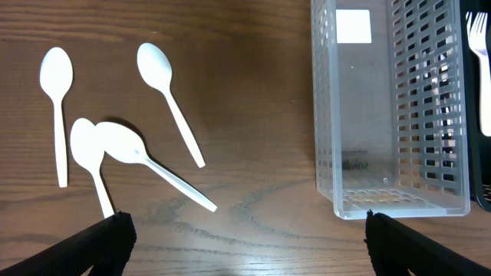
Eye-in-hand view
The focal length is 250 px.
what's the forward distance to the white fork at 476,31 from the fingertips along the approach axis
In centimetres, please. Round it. ~28 cm.
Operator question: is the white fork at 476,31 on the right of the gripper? Yes.
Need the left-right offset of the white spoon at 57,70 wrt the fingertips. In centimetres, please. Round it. 23 cm left.
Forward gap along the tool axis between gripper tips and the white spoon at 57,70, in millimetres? ~231 mm.
